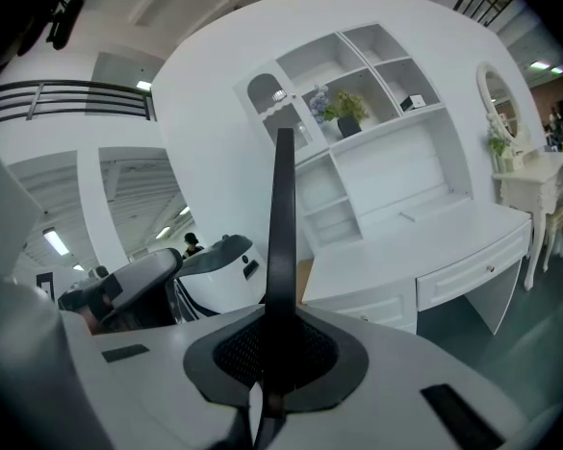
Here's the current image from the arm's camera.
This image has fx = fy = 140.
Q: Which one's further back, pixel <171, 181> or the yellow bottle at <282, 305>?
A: There isn't a yellow bottle in this view.
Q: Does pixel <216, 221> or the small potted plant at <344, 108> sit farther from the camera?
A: pixel <216, 221>
